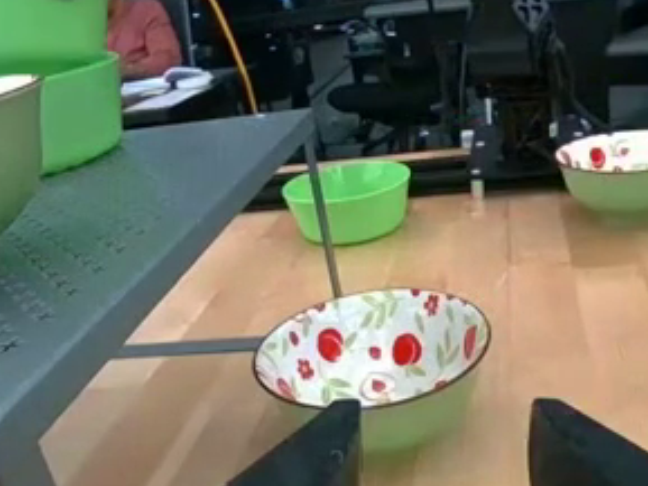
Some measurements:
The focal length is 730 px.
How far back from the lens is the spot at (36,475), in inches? It's 6.5in away.
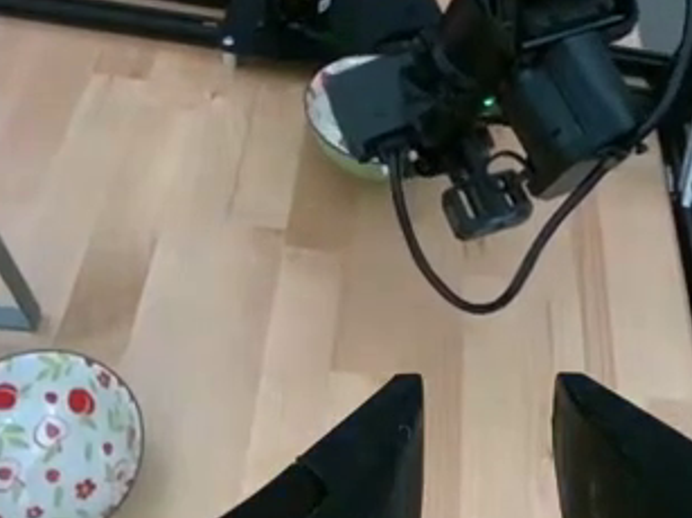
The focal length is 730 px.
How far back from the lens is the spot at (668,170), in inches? It's 26.4in away.
